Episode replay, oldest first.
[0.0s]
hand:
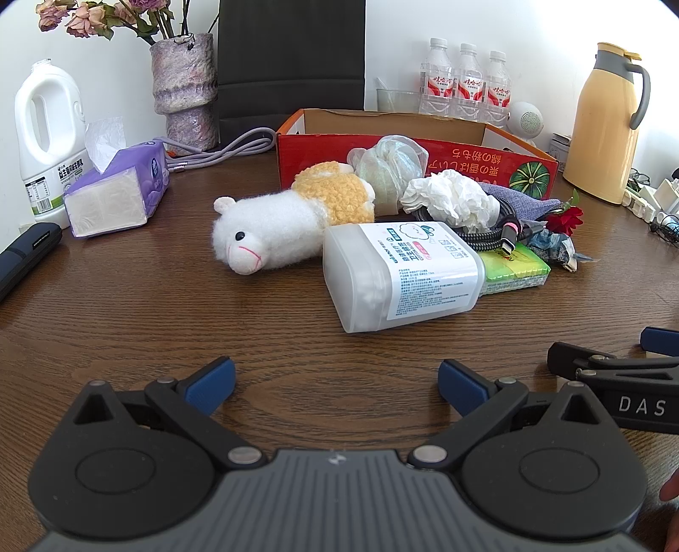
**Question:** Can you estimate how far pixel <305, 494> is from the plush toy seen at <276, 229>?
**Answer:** ~168mm

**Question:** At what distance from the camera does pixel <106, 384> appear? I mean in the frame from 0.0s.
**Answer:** ~77mm

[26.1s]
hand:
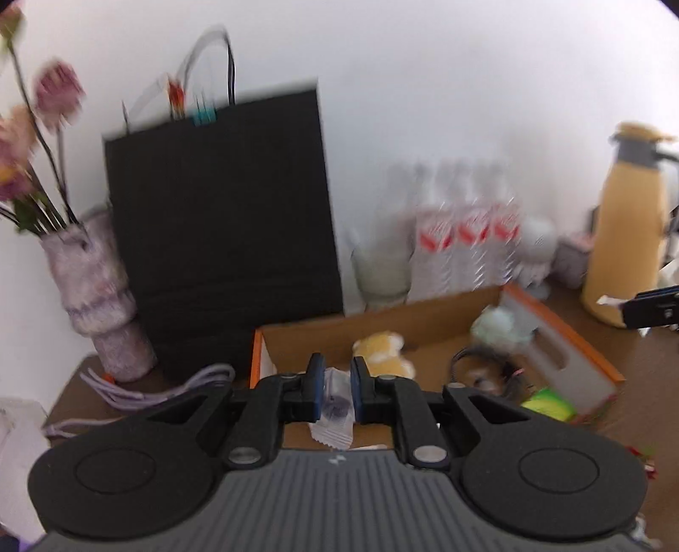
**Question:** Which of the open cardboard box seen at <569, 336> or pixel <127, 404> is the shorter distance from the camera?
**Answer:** the open cardboard box seen at <569, 336>

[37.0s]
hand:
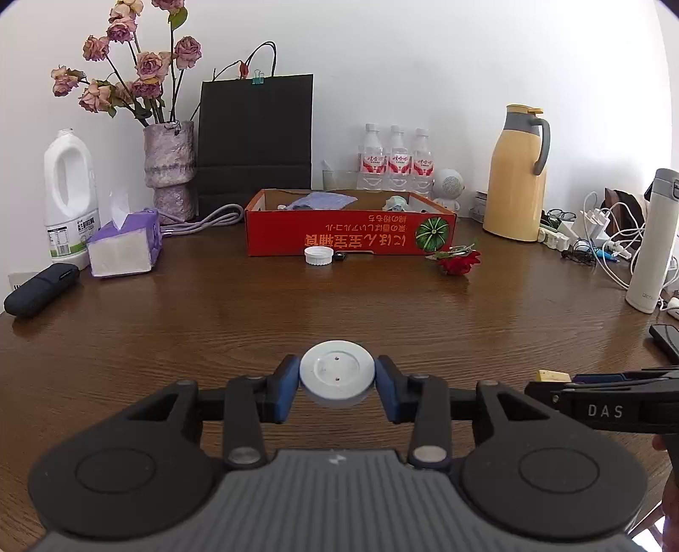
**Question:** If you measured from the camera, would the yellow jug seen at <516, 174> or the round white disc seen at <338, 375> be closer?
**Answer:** the round white disc

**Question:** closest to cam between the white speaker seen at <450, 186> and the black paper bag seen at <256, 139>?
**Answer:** the black paper bag

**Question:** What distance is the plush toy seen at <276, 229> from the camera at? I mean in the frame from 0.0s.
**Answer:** ~196mm

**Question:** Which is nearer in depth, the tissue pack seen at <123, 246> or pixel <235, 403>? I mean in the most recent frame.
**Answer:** pixel <235, 403>

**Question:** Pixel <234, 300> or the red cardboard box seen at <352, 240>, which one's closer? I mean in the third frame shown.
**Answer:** pixel <234, 300>

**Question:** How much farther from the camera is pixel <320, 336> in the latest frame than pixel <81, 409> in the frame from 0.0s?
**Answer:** 219mm

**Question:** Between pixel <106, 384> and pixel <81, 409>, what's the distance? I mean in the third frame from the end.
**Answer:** ~14mm

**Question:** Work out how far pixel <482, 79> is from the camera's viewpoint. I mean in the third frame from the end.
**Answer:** ~465mm

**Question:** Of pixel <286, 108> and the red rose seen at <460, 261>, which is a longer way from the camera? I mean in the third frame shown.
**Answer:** pixel <286, 108>

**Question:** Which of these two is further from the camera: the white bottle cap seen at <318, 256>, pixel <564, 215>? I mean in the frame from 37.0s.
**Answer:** pixel <564, 215>

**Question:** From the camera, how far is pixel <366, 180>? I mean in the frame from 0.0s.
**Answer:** ~232mm

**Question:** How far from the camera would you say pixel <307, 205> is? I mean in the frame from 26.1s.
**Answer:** ~310mm

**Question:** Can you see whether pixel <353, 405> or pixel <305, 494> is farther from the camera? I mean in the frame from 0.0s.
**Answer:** pixel <353, 405>

